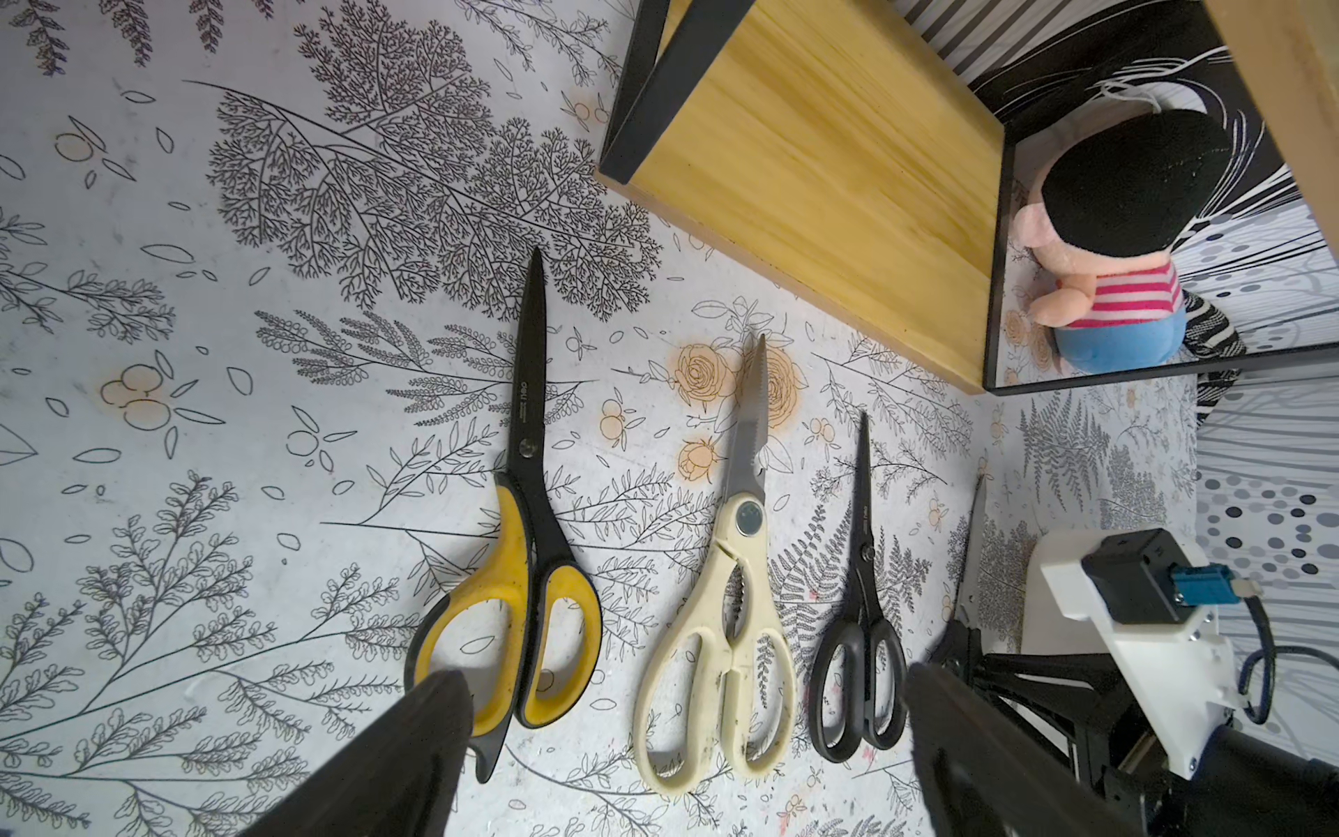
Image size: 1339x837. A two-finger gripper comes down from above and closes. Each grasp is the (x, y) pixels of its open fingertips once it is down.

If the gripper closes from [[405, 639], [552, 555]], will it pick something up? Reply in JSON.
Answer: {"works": false, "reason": "too_narrow"}

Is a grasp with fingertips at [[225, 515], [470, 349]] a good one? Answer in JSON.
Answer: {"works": false, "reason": "misses"}

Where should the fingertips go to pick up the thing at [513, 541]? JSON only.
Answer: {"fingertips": [[369, 670], [571, 495]]}

